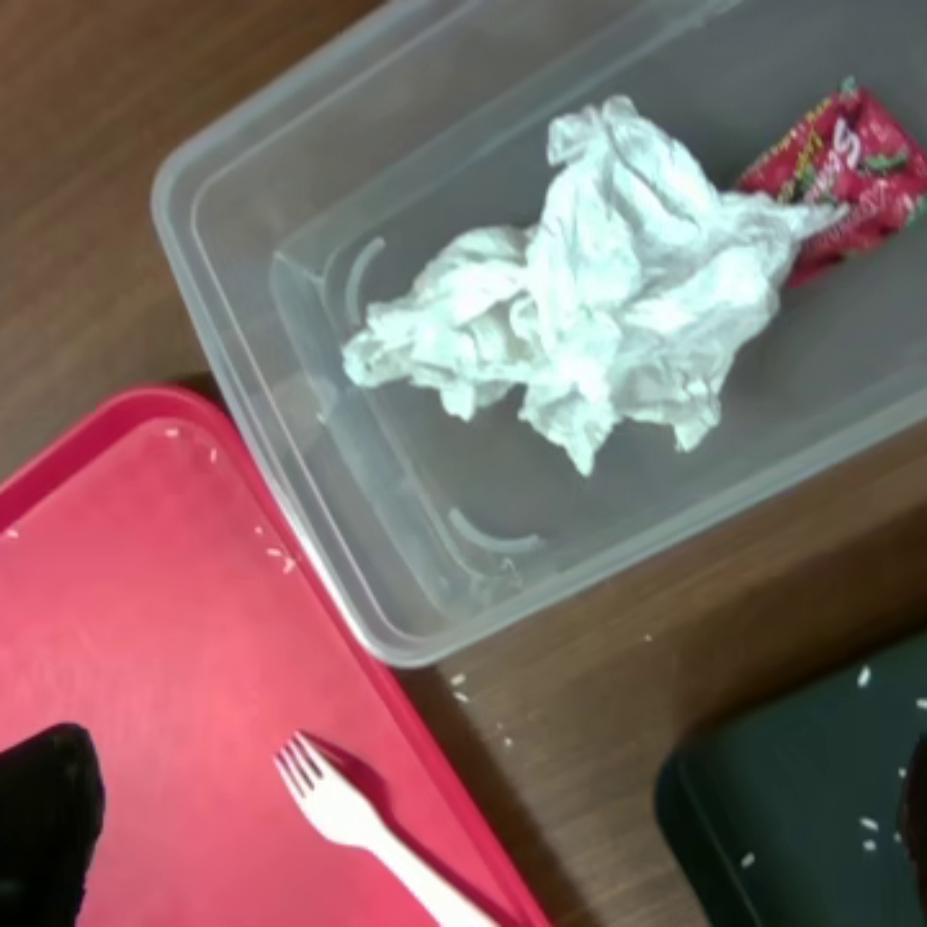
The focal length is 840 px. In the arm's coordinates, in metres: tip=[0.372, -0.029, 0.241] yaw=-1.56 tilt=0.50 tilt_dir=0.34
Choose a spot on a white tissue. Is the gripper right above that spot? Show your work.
White tissue: at (596, 307)
Spot straight below the gripper: (610, 574)
Offset right in the image ~ -0.003 m
Offset up in the image ~ 0.100 m
Image right, in the arm's axes = (cos(yaw), sin(yaw)) = (cos(-1.56), sin(-1.56)) = (0.011, -1.000)
Image up, in the arm's axes = (-sin(yaw), cos(yaw)) = (1.000, 0.011)
Move = offset right * image right + offset up * image up = -0.003 * (0.011, -1.000) + 0.100 * (1.000, 0.011) = (0.100, 0.004) m
Target = tip + move = (0.372, -0.029) + (0.100, 0.004) = (0.472, -0.025) m
Distance to move = sqrt(0.100**2 + 0.004**2) = 0.100 m
Lined up (within 0.02 m)? 0.100 >= 0.02, so no
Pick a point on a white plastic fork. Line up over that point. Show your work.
White plastic fork: at (333, 802)
Spot straight below the gripper: (610, 574)
Offset right in the image ~ -0.117 m
Offset up in the image ~ -0.100 m
Image right, in the arm's axes = (cos(yaw), sin(yaw)) = (cos(-1.56), sin(-1.56)) = (0.011, -1.000)
Image up, in the arm's axes = (-sin(yaw), cos(yaw)) = (1.000, 0.011)
Move = offset right * image right + offset up * image up = -0.117 * (0.011, -1.000) + (-0.100) * (1.000, 0.011) = (-0.101, 0.116) m
Target = tip + move = (0.372, -0.029) + (-0.101, 0.116) = (0.271, 0.087) m
Distance to move = sqrt((-0.101)**2 + 0.116**2) = 0.154 m
Lined up already (within 0.02 m)? 0.154 >= 0.02, so no
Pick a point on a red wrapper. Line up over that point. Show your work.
Red wrapper: at (848, 158)
Spot straight below the gripper: (610, 574)
Offset right in the image ~ 0.089 m
Offset up in the image ~ 0.157 m
Image right, in the arm's axes = (cos(yaw), sin(yaw)) = (cos(-1.56), sin(-1.56)) = (0.011, -1.000)
Image up, in the arm's axes = (-sin(yaw), cos(yaw)) = (1.000, 0.011)
Move = offset right * image right + offset up * image up = 0.089 * (0.011, -1.000) + 0.157 * (1.000, 0.011) = (0.158, -0.087) m
Target = tip + move = (0.372, -0.029) + (0.158, -0.087) = (0.530, -0.116) m
Distance to move = sqrt(0.158**2 + (-0.087)**2) = 0.180 m
Lined up already (within 0.02 m)? 0.180 >= 0.02, so no
